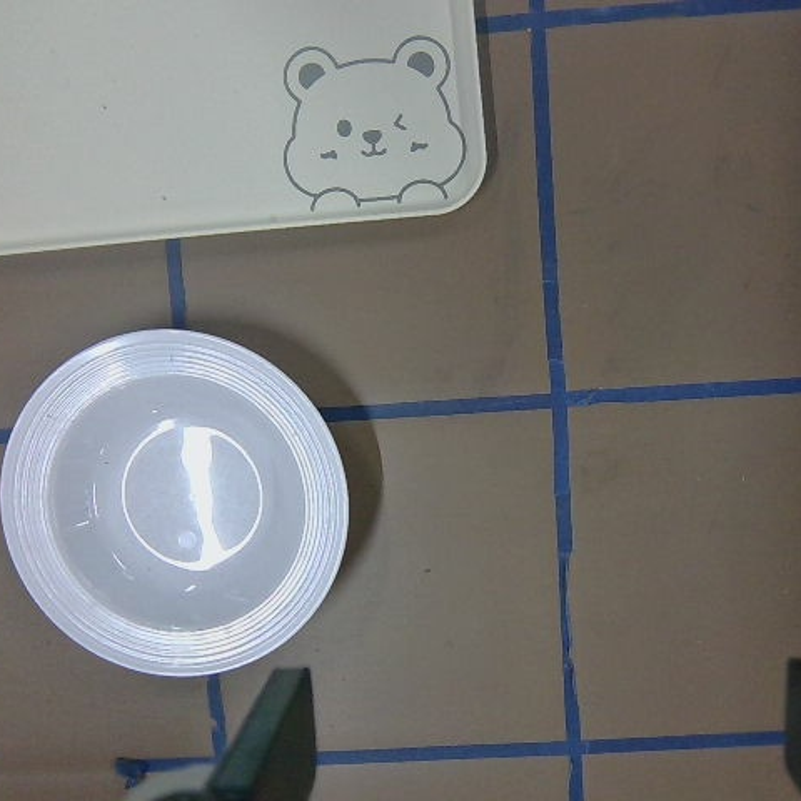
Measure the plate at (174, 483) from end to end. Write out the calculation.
Physical size ≈ 22.0 cm
Opposite edges: (2, 503), (347, 503)
Size in the image = 347 - 2 = 345 px
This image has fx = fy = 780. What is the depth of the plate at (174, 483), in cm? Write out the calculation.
Distance from the camera = focal length · physical size / size in the image = 780 · 22.0 / 345 = 49.7 cm
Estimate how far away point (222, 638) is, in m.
0.510
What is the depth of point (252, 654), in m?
0.510
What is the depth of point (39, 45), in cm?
48.9
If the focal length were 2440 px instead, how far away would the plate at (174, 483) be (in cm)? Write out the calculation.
Distance from the camera = focal length · physical size / size in the image = 2440 · 22.0 / 345 = 155.6 cm
